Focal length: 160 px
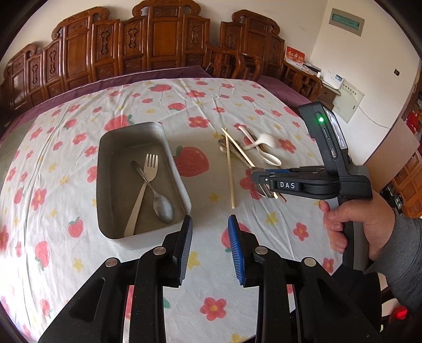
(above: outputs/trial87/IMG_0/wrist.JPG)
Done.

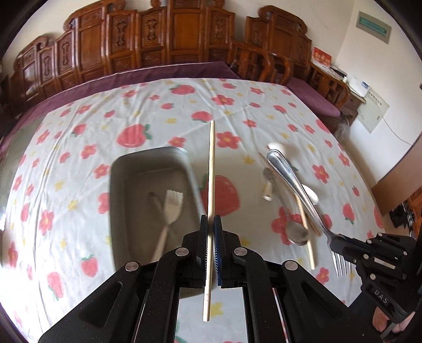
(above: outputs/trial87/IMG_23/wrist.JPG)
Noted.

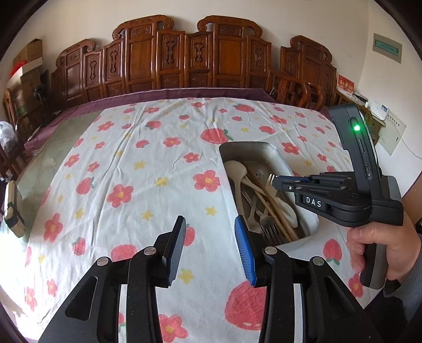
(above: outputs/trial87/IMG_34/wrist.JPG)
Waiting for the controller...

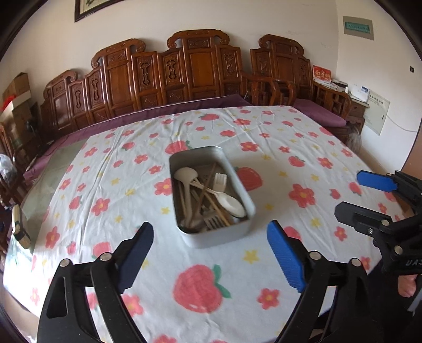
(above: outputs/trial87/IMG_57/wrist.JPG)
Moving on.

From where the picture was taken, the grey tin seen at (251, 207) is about 25.4 centimetres away.
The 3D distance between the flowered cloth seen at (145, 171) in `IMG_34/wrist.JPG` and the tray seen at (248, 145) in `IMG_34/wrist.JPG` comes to 21.5 centimetres.
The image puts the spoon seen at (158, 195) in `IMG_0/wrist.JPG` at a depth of 24.2 centimetres.
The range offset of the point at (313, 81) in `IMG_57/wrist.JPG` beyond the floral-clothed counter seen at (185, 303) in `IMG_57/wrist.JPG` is 102.0 centimetres.
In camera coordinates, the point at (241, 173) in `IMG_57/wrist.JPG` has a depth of 37.5 centimetres.
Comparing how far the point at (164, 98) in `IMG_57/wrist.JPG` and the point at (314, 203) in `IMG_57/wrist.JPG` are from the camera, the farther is the point at (164, 98) in `IMG_57/wrist.JPG`.
